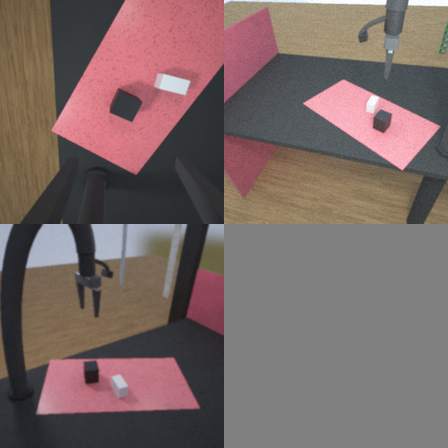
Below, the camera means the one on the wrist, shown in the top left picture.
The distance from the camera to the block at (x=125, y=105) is 338mm.
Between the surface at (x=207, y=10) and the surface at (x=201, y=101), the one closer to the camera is the surface at (x=207, y=10).
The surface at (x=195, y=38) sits 358mm from the camera.
